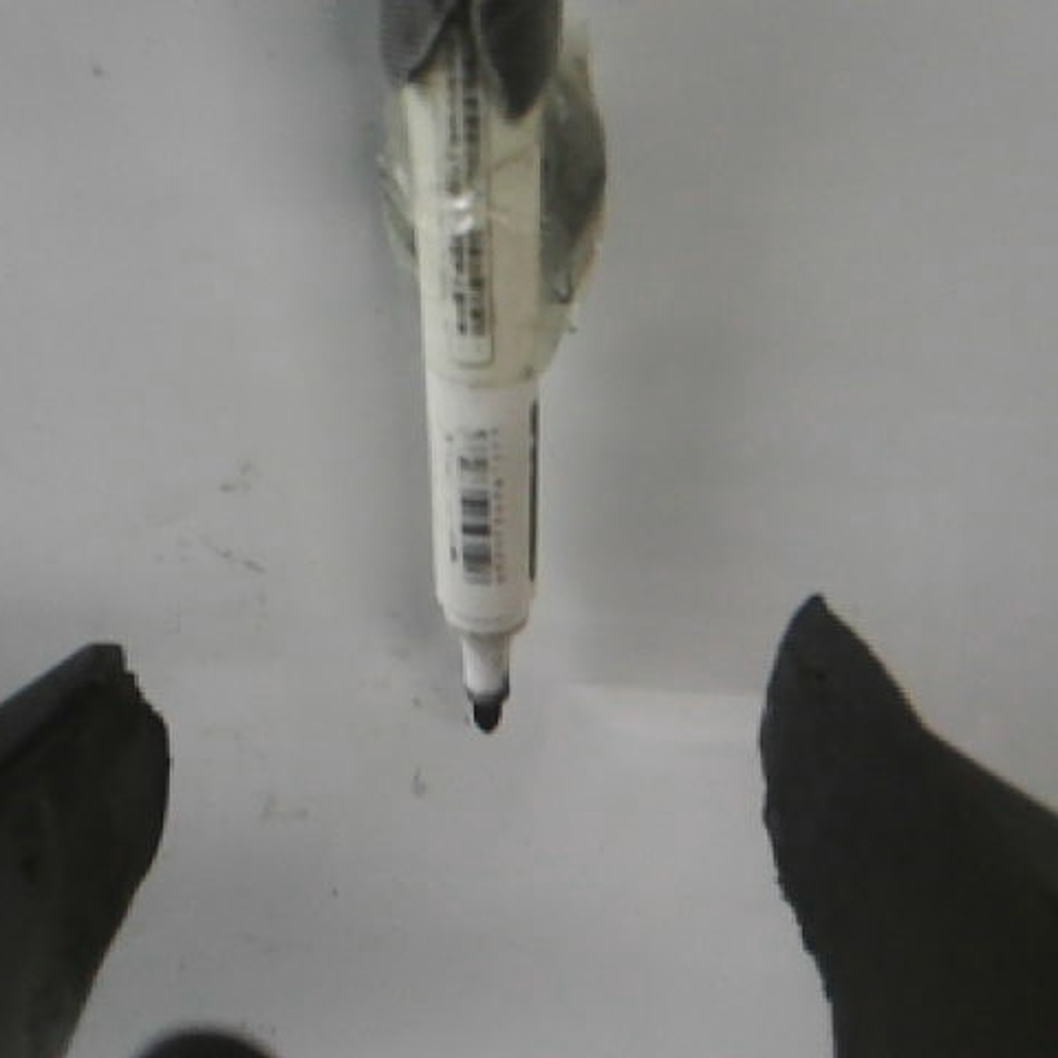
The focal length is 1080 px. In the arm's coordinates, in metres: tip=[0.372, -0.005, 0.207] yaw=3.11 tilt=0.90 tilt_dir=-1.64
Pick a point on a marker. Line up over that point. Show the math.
Marker: at (499, 225)
Where the gripper would land: (415, 944)
Offset right in the picture ≈ 0.001 m
Offset up in the picture ≈ 0.057 m
Picture right, in the arm's axes = (cos(yaw), sin(yaw)) = (cos(3.11), sin(3.11)) = (-1.000, 0.032)
Picture up, in the arm's axes = (-sin(yaw), cos(yaw)) = (-0.032, -1.000)
Move = offset right × picture right + offset up × picture up = 0.001 × (-1.000, 0.032) + 0.057 × (-0.032, -1.000) = (-0.003, -0.057) m
Goal = tip + move = (0.372, -0.005) + (-0.003, -0.057) = (0.369, -0.062) m
Length of the move = √((-0.003)² + (-0.057)²) = 0.057 m
Lined up to begin with (within 0.02 m)? 0.057 ≥ 0.02, so no
